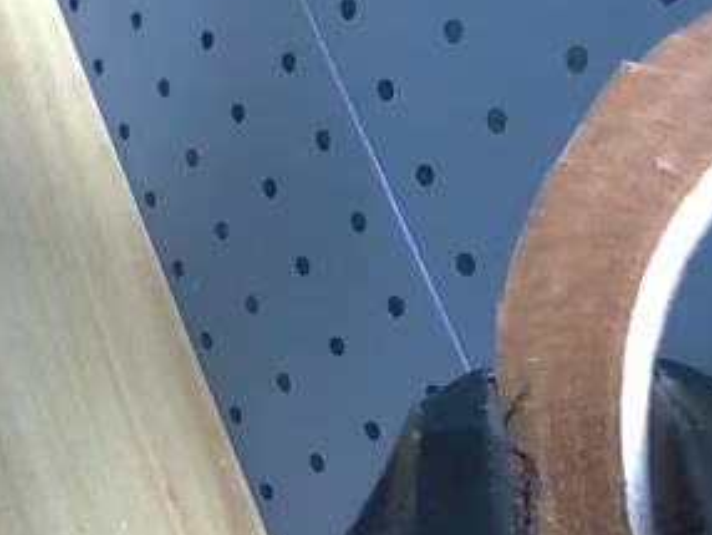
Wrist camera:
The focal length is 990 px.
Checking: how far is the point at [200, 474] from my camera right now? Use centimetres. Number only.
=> 27.9
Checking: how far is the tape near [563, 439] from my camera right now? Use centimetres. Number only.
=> 8.6
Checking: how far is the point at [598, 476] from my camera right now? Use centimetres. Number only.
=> 8.5
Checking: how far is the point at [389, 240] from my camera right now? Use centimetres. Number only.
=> 25.6
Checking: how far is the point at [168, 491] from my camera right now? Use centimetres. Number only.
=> 27.6
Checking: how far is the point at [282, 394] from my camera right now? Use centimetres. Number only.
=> 29.1
